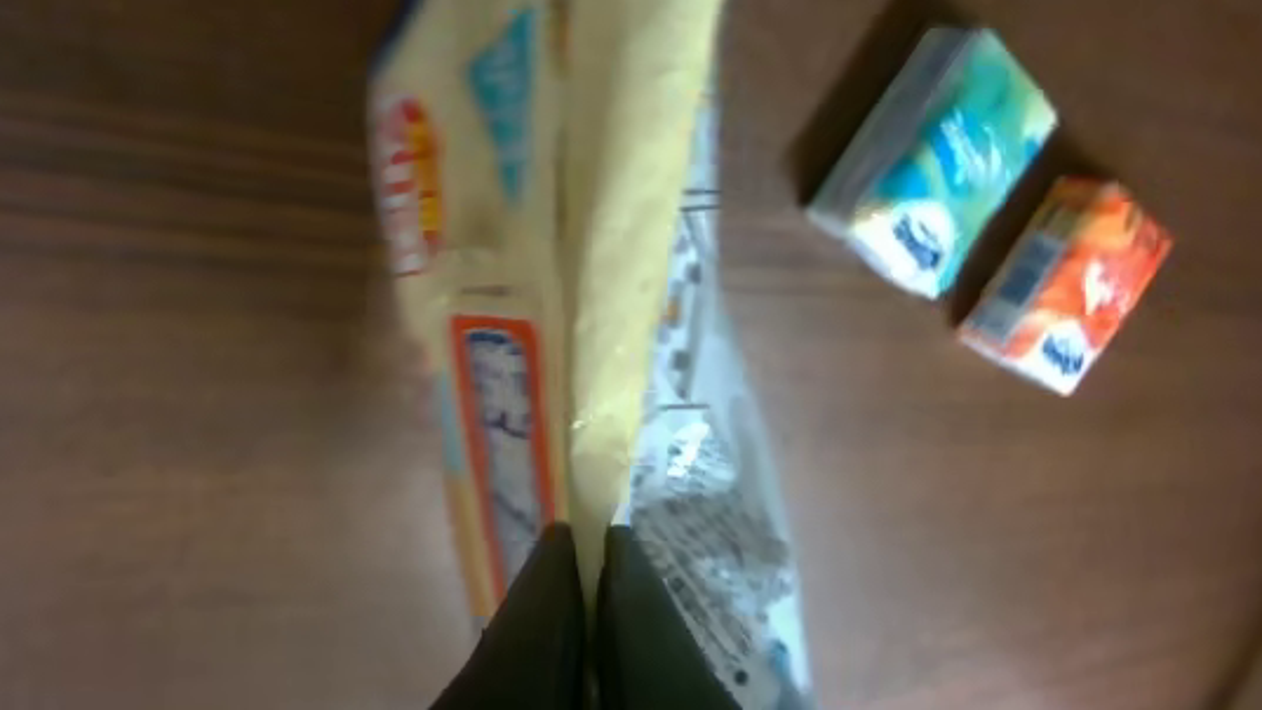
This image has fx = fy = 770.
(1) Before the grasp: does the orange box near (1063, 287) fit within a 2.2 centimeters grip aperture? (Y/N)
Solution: N.
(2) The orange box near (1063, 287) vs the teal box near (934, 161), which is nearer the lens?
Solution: teal box
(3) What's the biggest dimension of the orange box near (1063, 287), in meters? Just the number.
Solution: 0.081
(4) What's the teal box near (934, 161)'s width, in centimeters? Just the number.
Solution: 5.2
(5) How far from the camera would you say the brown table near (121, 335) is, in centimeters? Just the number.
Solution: 19.3
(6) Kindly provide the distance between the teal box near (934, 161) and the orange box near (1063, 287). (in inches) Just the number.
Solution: 3.9
